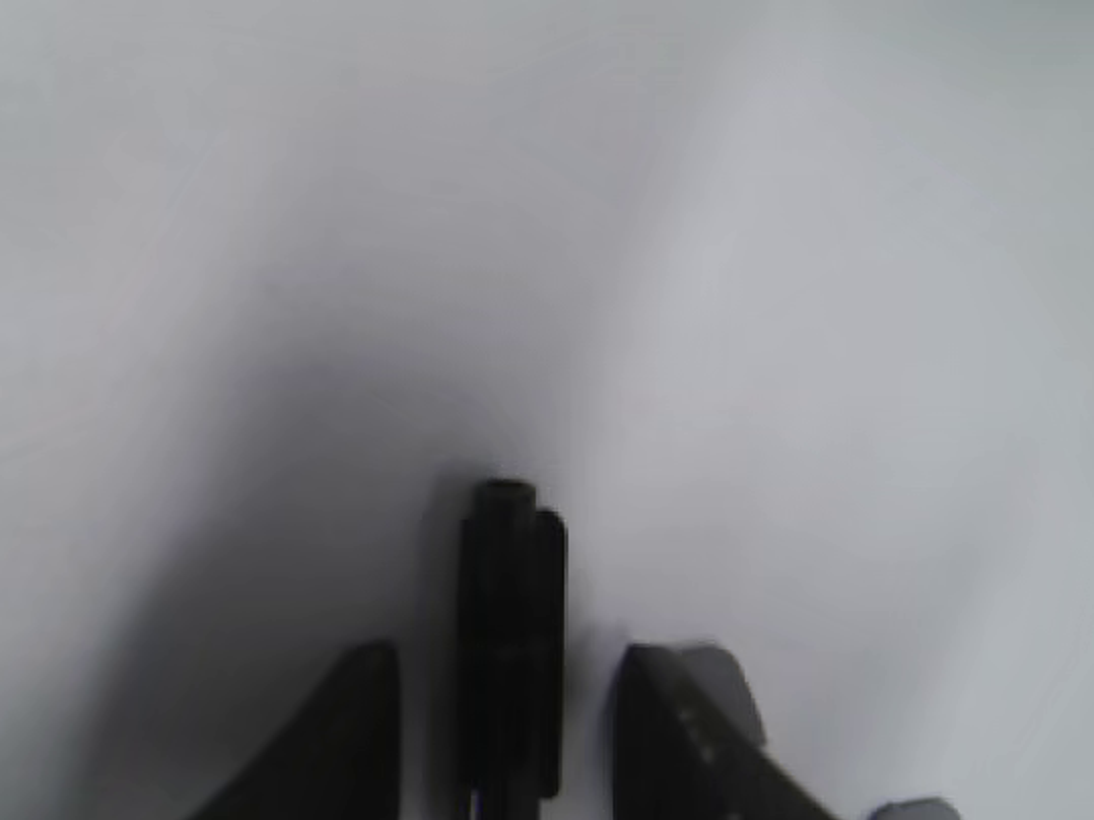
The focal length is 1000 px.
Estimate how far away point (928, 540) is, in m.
0.140
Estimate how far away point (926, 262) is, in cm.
12.9
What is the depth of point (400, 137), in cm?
10.6
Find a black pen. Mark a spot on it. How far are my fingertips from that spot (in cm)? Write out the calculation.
Where the fingertips would meet: at (506, 714), depth ~ 12.0 cm
Black pen: at (512, 538), depth ~ 11.4 cm
Ahead = object depth - fingertip depth = 11.4 - 12.0 = -0.6 cm
Right of the fingertips ~ 0.1 cm
Down from the fingertips ~ -2.2 cm
Distance = sqrt(ahead**2 + right**2 + down**2) = sqrt((-0.6)**2 + 0.1**2 + (-2.2)**2) = 2.3 cm
